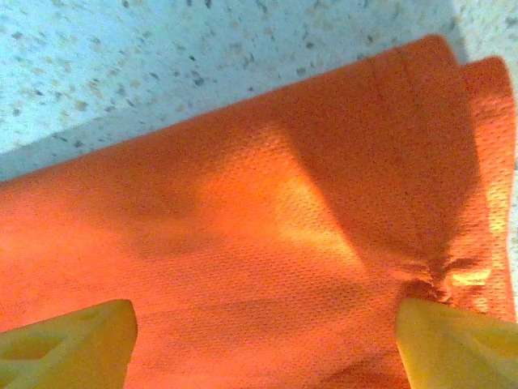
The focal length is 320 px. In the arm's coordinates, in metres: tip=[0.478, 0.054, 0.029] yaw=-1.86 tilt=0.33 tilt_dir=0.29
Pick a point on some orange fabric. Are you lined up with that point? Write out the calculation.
Orange fabric: at (244, 226)
Spot straight below the gripper: (271, 295)
Offset right in the image ≈ -0.008 m
Offset up in the image ≈ 0.025 m
Image right, in the arm's axes = (cos(yaw), sin(yaw)) = (cos(-1.86), sin(-1.86)) = (-0.285, -0.958)
Image up, in the arm's axes = (-sin(yaw), cos(yaw)) = (0.958, -0.285)
Move = offset right * image right + offset up * image up = -0.008 * (-0.285, -0.958) + 0.025 * (0.958, -0.285) = (0.026, 0.001) m
Target = tip + move = (0.478, 0.054) + (0.026, 0.001) = (0.504, 0.055) m
Distance to move = sqrt(0.026^2 + 0.001^2) = 0.026 m
Lined up (within 0.02 m)? 0.026 >= 0.02, so no
